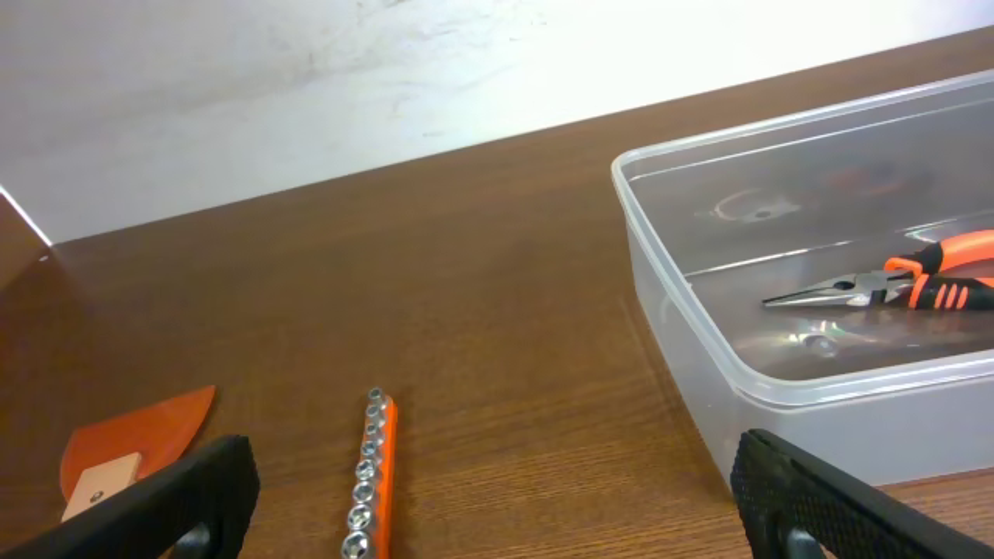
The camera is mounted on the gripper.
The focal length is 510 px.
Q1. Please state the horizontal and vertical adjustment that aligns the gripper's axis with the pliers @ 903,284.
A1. It's 23.6 cm right and 5.8 cm down in the gripper's frame.

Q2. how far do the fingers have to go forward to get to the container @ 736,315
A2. Something like 20.5 cm.

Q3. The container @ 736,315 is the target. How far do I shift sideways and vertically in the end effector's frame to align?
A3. It's 15.0 cm right and 8.7 cm down.

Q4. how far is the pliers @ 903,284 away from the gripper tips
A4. roughly 30.9 cm

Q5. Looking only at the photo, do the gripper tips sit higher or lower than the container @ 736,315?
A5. In the photo, the gripper tips appear lower than the container @ 736,315.

